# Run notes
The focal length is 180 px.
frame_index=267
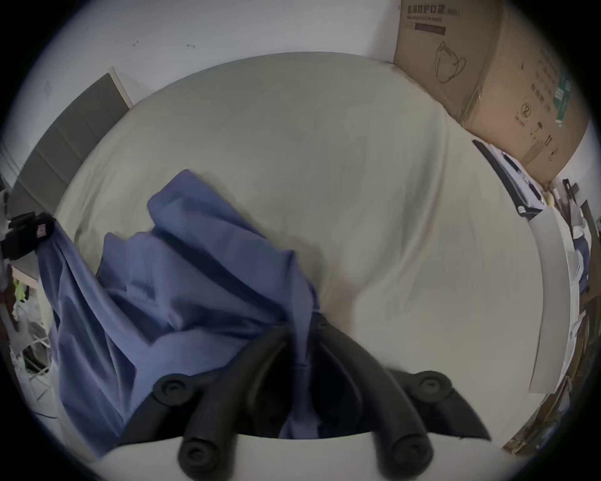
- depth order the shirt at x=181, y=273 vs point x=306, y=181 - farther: point x=306, y=181
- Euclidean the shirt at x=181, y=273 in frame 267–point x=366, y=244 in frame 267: 13.0 cm
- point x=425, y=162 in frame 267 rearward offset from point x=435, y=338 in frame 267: 6.0 cm
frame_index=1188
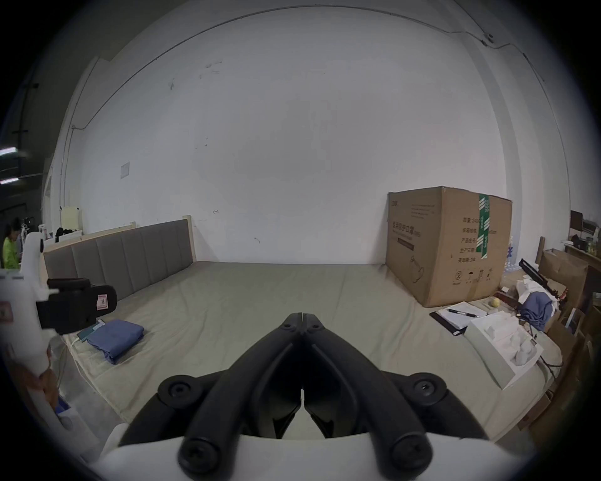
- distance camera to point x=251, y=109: 107.0 cm
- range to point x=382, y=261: 118.2 cm
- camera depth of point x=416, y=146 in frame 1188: 97.8 cm
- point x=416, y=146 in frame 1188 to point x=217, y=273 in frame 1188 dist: 162.2 cm
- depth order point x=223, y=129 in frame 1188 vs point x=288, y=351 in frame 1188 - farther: point x=223, y=129 in frame 1188
